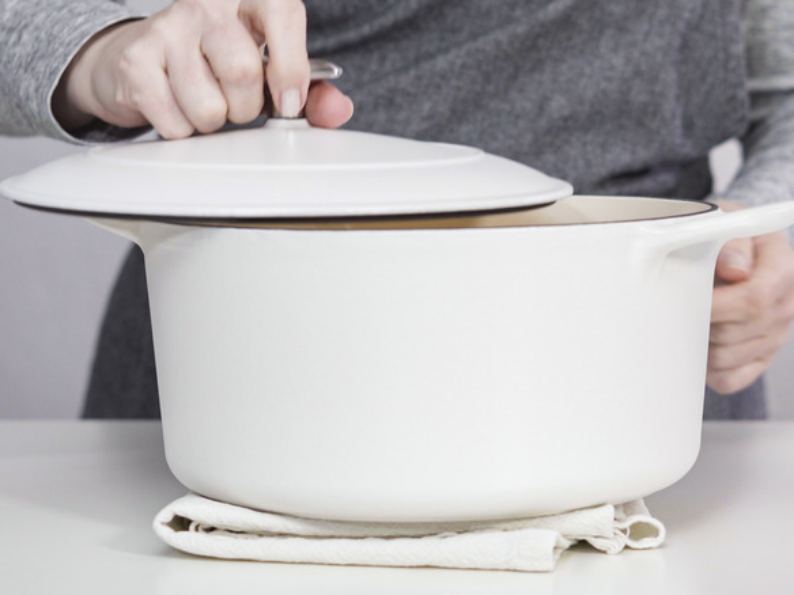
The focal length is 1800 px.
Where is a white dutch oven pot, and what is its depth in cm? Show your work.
Position in the image: (409, 322)
Endpoints: (2, 186), (703, 376)
Apparent span = √((703 − 2)² + (376 − 186)²) = 726 px
Real span ≈ 32.5 cm
Depth = focal length × real span / apparent span = 1800 × 32.5 / 726 = 80.6 cm
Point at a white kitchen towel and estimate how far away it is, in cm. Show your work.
Position in the image: (403, 539)
Endpoints: (158, 535), (664, 535)
Apparent span = 664 − 158 = 506 px
Real span ≈ 23.7 cm
Depth = focal length × real span / apparent span = 1800 × 23.7 / 506 = 84.3 cm
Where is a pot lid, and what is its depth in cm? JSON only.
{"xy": [280, 175], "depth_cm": 80.0}
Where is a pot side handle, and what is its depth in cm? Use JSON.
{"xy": [722, 226], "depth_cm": 82.0}
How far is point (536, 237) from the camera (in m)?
0.780
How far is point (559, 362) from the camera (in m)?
0.798
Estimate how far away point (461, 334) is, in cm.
78.5
